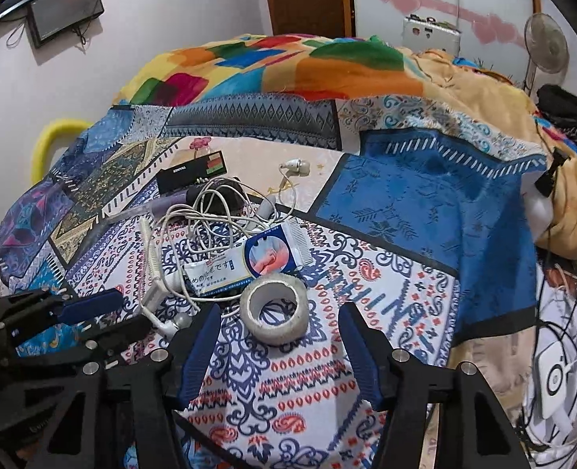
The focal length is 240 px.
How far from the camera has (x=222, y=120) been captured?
1.210 ft

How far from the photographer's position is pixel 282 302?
149 millimetres

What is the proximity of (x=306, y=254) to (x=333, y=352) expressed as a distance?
0.197 feet

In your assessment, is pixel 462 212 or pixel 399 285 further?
pixel 462 212

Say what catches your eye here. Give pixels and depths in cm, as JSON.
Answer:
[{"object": "tape roll", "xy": [275, 308], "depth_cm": 14.7}, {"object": "blue cloth panel", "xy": [423, 207], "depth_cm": 18.5}]

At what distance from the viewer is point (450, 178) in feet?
0.763

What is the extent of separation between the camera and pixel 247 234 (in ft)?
0.563

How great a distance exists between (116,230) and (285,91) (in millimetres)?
287

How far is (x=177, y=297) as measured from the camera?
6.20 inches

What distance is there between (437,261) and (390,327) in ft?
0.208

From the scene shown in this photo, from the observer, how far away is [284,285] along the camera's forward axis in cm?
13.2

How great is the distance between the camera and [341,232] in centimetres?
17.7

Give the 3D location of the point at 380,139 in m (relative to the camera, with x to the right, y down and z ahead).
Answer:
(0.115, -0.119, 0.274)

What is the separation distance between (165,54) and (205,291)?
0.777 meters

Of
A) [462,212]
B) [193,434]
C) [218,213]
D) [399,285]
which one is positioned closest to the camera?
[193,434]

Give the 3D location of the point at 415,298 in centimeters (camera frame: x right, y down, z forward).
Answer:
(8.3, 4.1, 14.0)

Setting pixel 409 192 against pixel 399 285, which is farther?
pixel 409 192

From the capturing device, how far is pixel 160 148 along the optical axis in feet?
0.986
